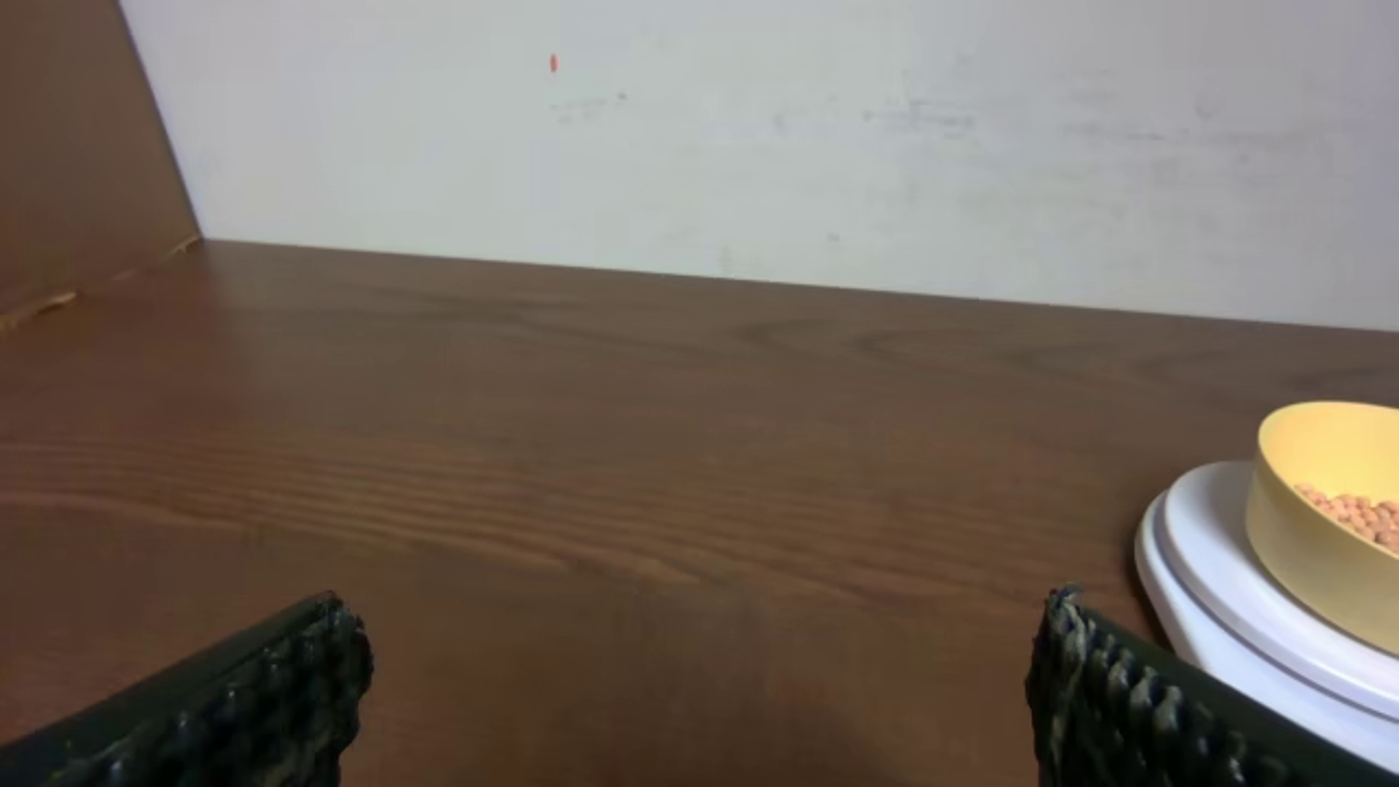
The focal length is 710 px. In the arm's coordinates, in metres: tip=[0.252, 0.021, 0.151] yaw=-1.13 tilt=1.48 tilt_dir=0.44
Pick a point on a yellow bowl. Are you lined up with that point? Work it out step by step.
Yellow bowl: pixel (1327, 440)
Spot straight below the gripper: below the picture
Gap right in the picture ≈ 0.282 m
Gap up in the picture ≈ 0.195 m
Picture right, in the arm's axes = (cos(yaw), sin(yaw)) = (cos(-1.13), sin(-1.13)) = (0.427, -0.904)
Picture up, in the arm's axes = (-sin(yaw), cos(yaw)) = (0.904, 0.427)
Move = gap right × picture right + gap up × picture up = 0.282 × (0.427, -0.904) + 0.195 × (0.904, 0.427) = (0.297, -0.172) m
New position = tip + move = (0.252, 0.021) + (0.297, -0.172) = (0.549, -0.151) m
Length of the move = √(0.297² + (-0.172)²) = 0.343 m
Lined up (within 0.02 m)? 0.343 ≥ 0.02, so no
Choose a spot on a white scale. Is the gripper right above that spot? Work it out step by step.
White scale: pixel (1240, 630)
Spot straight below the gripper: below the picture
Gap right in the picture ≈ 0.212 m
Gap up in the picture ≈ 0.121 m
Picture right, in the arm's axes = (cos(yaw), sin(yaw)) = (cos(-1.13), sin(-1.13)) = (0.427, -0.904)
Picture up, in the arm's axes = (-sin(yaw), cos(yaw)) = (0.904, 0.427)
Move = gap right × picture right + gap up × picture up = 0.212 × (0.427, -0.904) + 0.121 × (0.904, 0.427) = (0.200, -0.140) m
New position = tip + move = (0.252, 0.021) + (0.200, -0.140) = (0.452, -0.119) m
Length of the move = √(0.200² + (-0.140)²) = 0.244 m
Lined up (within 0.02 m)? 0.244 ≥ 0.02, so no
